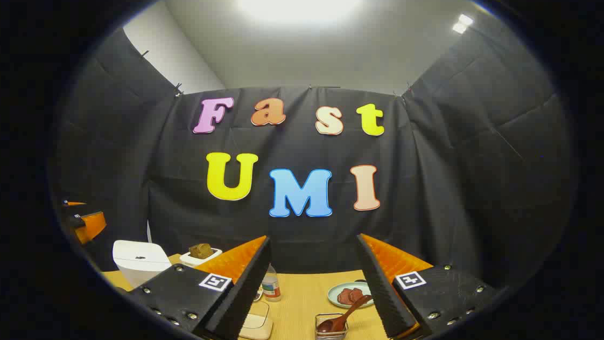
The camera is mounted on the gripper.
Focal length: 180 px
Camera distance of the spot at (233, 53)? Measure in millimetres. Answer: It's about 2059 millimetres away.
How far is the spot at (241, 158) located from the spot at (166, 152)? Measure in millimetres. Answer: They're about 670 millimetres apart.
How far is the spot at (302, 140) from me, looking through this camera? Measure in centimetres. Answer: Roughly 112.5 centimetres from the viewpoint.
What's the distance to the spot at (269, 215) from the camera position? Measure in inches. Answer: About 38.9 inches from the camera.
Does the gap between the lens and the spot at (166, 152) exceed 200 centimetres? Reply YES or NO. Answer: NO
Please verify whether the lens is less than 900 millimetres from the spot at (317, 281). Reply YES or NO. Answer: YES
